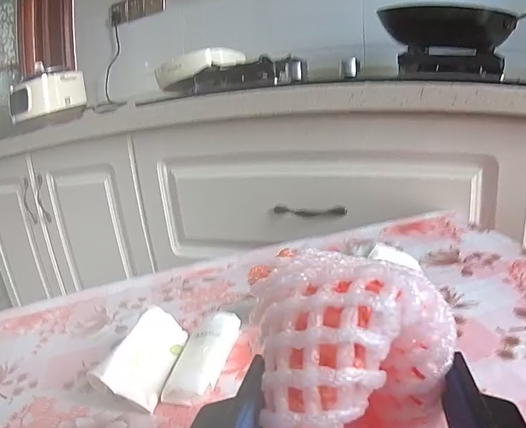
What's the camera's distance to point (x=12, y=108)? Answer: 124.4 centimeters
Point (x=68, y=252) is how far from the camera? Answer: 106.0 centimeters
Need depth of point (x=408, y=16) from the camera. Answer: 73.5 centimeters
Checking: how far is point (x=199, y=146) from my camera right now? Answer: 78.3 centimeters
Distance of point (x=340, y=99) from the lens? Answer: 62.6 centimeters
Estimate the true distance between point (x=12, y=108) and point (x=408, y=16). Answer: 123.8 centimeters
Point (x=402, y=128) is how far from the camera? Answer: 62.1 centimeters
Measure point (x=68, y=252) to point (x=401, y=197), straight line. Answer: 85.7 centimeters
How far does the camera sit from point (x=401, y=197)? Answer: 66.3 centimeters
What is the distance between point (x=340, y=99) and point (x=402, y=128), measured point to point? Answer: 10.4 centimeters
